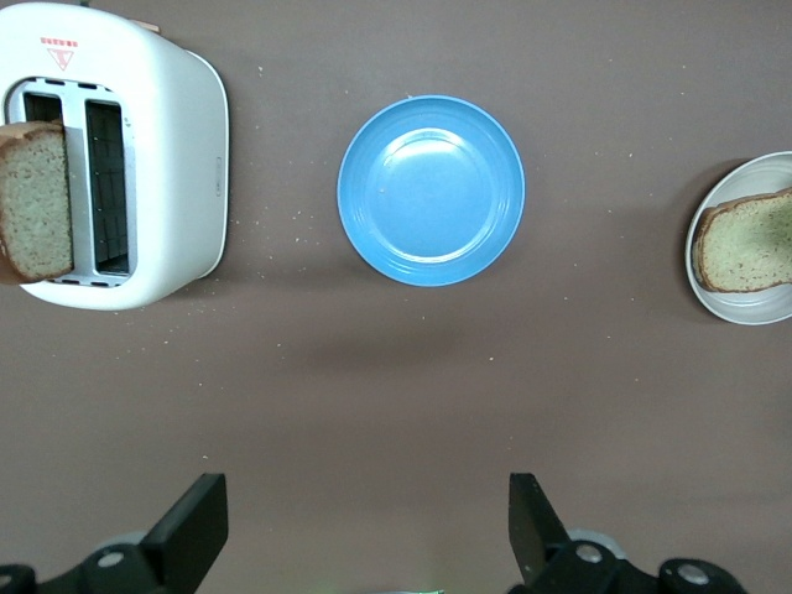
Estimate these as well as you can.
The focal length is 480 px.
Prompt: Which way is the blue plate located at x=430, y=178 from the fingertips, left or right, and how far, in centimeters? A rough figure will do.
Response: It comes to 4 centimeters right.

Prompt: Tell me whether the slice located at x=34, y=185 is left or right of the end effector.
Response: Pretty sure it's left.

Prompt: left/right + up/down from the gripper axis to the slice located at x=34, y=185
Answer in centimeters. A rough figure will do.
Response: It's 24 centimeters left and 13 centimeters up.

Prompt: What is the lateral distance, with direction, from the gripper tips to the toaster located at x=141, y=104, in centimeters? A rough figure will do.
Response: Maybe 18 centimeters left.

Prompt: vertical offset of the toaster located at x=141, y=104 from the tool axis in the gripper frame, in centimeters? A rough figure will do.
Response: The gripper should go 19 centimeters up.

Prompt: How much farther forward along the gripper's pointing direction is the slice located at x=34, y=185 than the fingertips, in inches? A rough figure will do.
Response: Around 7 inches forward.

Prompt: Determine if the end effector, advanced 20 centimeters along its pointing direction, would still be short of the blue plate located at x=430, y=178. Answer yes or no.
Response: yes

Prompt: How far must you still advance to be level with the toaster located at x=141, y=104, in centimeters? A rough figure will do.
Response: The toaster located at x=141, y=104 is 20 centimeters ahead.

